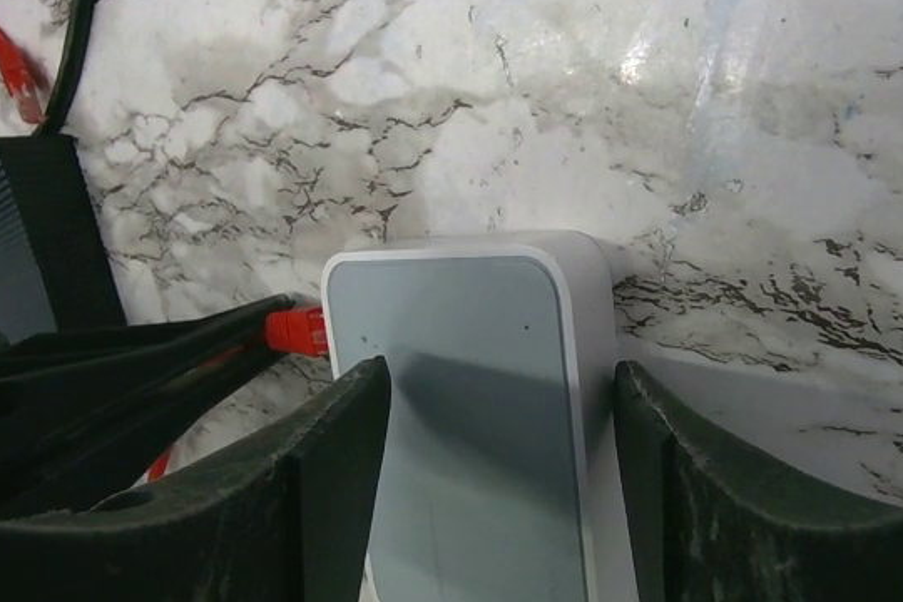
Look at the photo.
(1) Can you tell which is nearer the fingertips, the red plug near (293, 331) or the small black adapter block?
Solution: the red plug
